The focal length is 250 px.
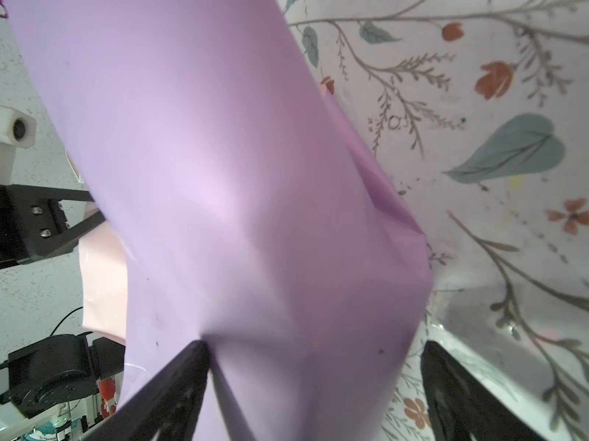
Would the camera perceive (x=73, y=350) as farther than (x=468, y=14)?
Yes

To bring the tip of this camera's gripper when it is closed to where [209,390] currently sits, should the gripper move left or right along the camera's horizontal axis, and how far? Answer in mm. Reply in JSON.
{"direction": "left", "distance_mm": 40}

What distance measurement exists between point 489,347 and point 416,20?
128mm

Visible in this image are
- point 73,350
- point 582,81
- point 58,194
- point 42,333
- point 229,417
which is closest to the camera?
point 582,81

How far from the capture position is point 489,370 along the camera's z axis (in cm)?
9.1

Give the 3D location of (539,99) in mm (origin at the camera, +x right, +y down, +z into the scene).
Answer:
(80, -37, 73)

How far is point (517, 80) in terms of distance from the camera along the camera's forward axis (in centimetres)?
7.6

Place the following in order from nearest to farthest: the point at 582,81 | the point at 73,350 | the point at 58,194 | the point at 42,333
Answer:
1. the point at 582,81
2. the point at 58,194
3. the point at 73,350
4. the point at 42,333

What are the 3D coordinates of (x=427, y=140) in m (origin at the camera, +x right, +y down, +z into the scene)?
(0.056, -0.032, 0.099)

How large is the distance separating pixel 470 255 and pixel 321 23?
0.132 m

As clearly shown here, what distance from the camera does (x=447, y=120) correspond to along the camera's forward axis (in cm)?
9.3

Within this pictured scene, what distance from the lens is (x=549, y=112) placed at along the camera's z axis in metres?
0.071

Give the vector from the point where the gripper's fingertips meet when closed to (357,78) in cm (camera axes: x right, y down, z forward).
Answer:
(2.4, -11.5, 2.4)

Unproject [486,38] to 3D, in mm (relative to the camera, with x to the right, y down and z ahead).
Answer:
(69, -61, 81)

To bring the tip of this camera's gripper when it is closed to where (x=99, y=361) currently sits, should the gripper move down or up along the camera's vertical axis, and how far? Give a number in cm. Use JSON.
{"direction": "down", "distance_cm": 15.0}

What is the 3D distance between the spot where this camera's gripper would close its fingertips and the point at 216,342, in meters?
0.036

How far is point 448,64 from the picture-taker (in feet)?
0.296

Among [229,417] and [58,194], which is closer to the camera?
[229,417]

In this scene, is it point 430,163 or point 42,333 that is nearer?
point 430,163

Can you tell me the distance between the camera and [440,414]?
7.9cm

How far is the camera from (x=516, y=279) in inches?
3.24

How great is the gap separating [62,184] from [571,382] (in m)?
0.793

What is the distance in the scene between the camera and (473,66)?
84 mm

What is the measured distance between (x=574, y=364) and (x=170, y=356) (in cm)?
16.3

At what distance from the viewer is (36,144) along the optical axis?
21.40 inches

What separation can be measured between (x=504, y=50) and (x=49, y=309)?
905mm
